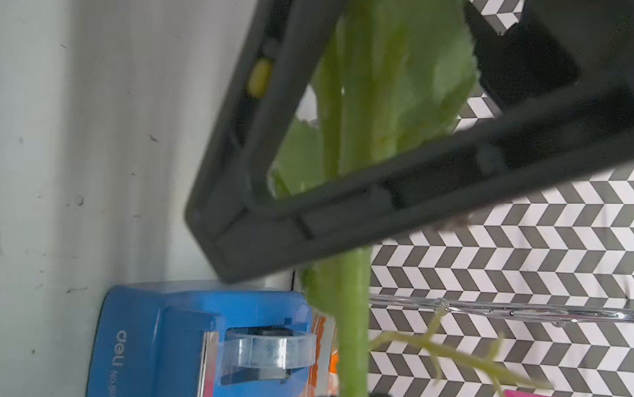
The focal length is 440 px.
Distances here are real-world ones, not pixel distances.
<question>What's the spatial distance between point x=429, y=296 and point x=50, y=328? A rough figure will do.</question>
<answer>0.46 meters</answer>
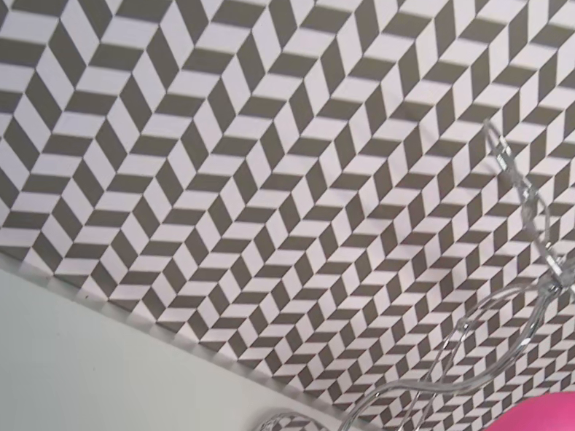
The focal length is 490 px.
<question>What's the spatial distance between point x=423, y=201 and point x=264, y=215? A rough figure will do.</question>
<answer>0.16 meters</answer>
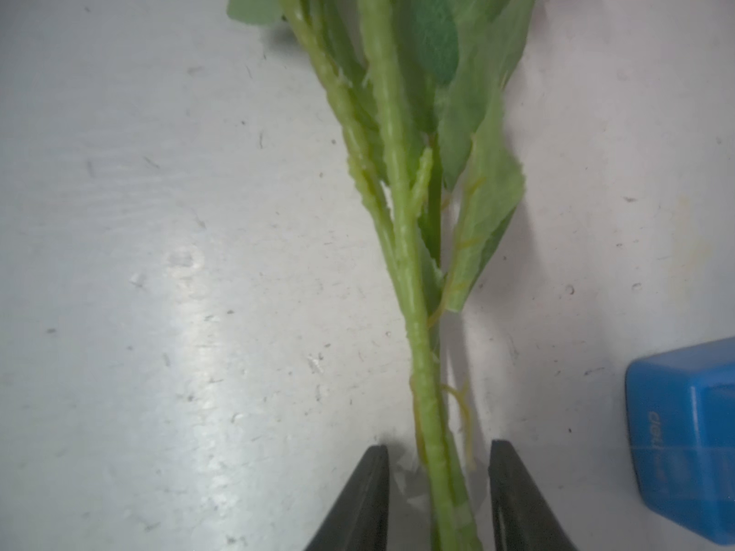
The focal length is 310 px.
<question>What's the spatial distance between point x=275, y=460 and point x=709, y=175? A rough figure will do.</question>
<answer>0.21 meters</answer>
